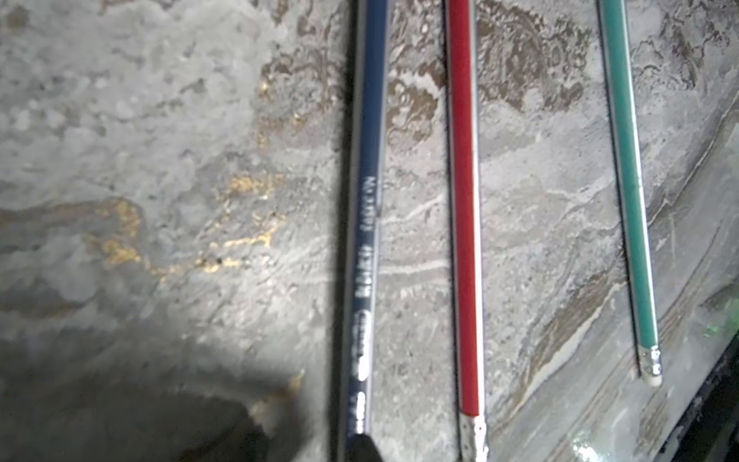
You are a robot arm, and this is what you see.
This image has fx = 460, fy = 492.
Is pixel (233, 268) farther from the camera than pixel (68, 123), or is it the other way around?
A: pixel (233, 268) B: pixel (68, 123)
A
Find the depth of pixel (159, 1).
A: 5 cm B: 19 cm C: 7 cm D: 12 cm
C
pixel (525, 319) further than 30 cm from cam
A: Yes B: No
B
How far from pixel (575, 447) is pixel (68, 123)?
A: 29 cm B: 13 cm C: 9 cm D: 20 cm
D
